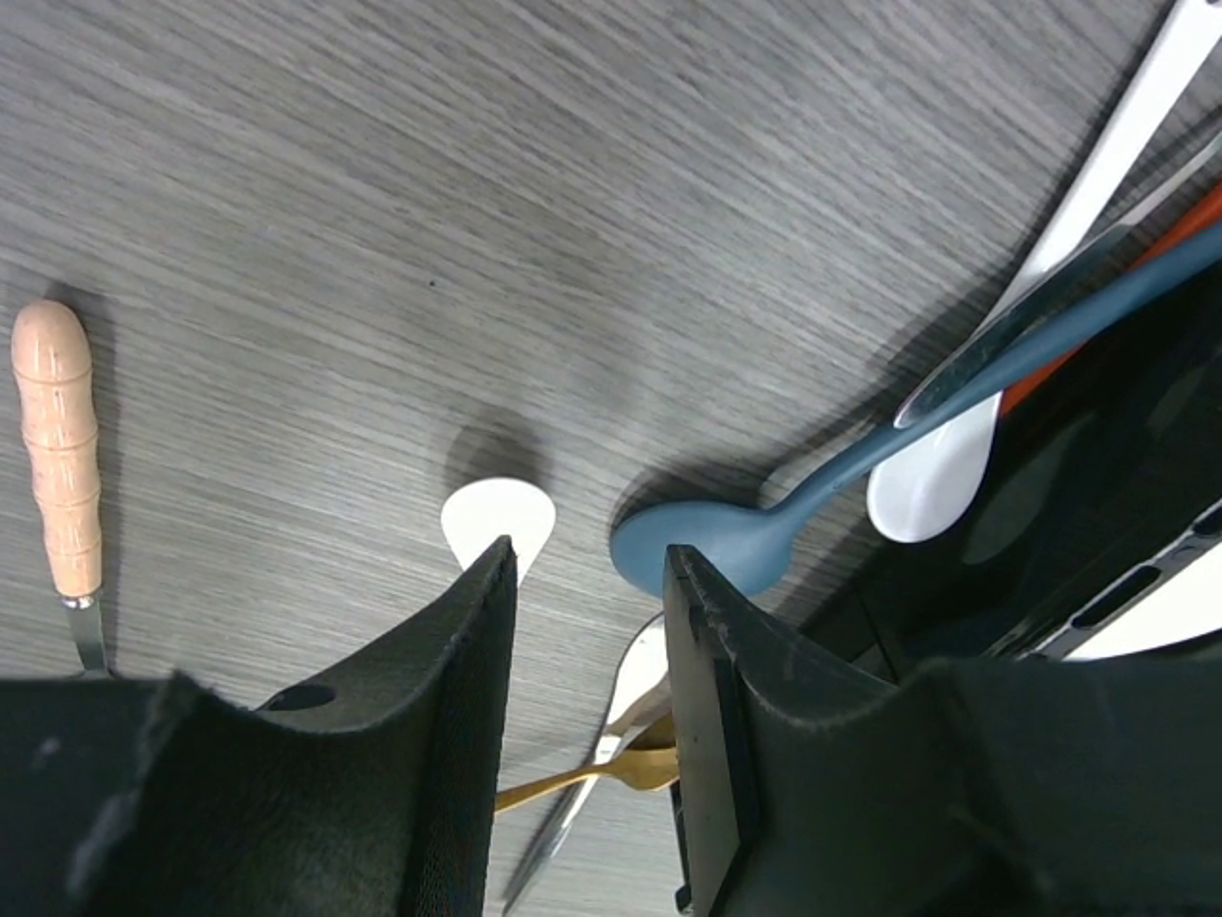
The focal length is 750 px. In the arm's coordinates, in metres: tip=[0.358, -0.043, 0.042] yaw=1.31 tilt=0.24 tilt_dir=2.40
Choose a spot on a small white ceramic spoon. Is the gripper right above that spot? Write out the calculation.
Small white ceramic spoon: pixel (493, 507)
Going straight down, the gripper lands at: (582, 464)
Offset right in the image ≈ -0.021 m
Offset up in the image ≈ 0.000 m
Image right, in the arm's axes = (cos(yaw), sin(yaw)) = (cos(1.31), sin(1.31)) = (0.258, 0.966)
Image up, in the arm's axes = (-sin(yaw), cos(yaw)) = (-0.966, 0.258)
Move = offset right * image right + offset up * image up = -0.021 * (0.258, 0.966) + 0.000 * (-0.966, 0.258) = (-0.005, -0.020) m
New position = tip + move = (0.358, -0.043) + (-0.005, -0.020) = (0.353, -0.063) m
Distance to move = sqrt((-0.005)^2 + (-0.020)^2) = 0.021 m
Lined up (within 0.02 m)? 0.021 >= 0.02, so no
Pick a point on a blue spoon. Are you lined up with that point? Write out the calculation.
Blue spoon: pixel (749, 543)
Going straight down, the gripper lands at: (582, 464)
Offset right in the image ≈ 0.037 m
Offset up in the image ≈ -0.013 m
Image right, in the arm's axes = (cos(yaw), sin(yaw)) = (cos(1.31), sin(1.31)) = (0.258, 0.966)
Image up, in the arm's axes = (-sin(yaw), cos(yaw)) = (-0.966, 0.258)
Move = offset right * image right + offset up * image up = 0.037 * (0.258, 0.966) + (-0.013) * (-0.966, 0.258) = (0.022, 0.032) m
New position = tip + move = (0.358, -0.043) + (0.022, 0.032) = (0.380, -0.011) m
Distance to move = sqrt(0.022^2 + 0.032^2) = 0.039 m
Lined up (within 0.02 m)? 0.039 >= 0.02, so no
